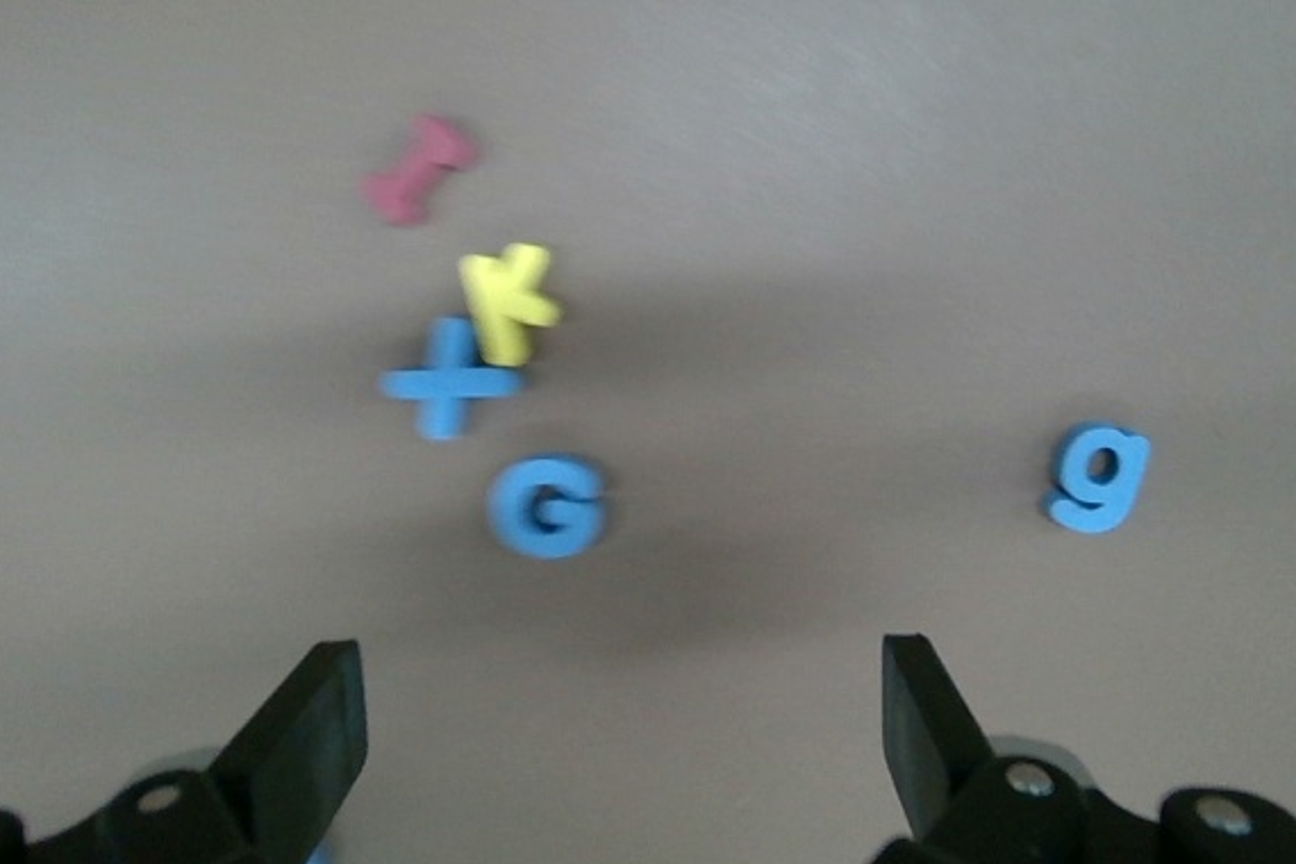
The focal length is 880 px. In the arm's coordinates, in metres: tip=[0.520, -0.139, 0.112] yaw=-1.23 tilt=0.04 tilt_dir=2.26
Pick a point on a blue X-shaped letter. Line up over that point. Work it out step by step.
Blue X-shaped letter: pixel (453, 378)
Going straight down, the gripper lands at: (660, 469)
Gap right in the image ~ -0.061 m
Gap up in the image ~ 0.032 m
Image right, in the arm's axes = (cos(yaw), sin(yaw)) = (cos(-1.23), sin(-1.23)) = (0.334, -0.942)
Image up, in the arm's axes = (-sin(yaw), cos(yaw)) = (0.942, 0.334)
Move = gap right * image right + gap up * image up = -0.061 * (0.334, -0.942) + 0.032 * (0.942, 0.334) = (0.010, 0.068) m
Goal = tip + move = (0.520, -0.139) + (0.010, 0.068) = (0.530, -0.071) m
Length of the move = sqrt(0.010**2 + 0.068**2) = 0.069 m
Already lined up (within 0.02 m)? 0.069 >= 0.02, so no
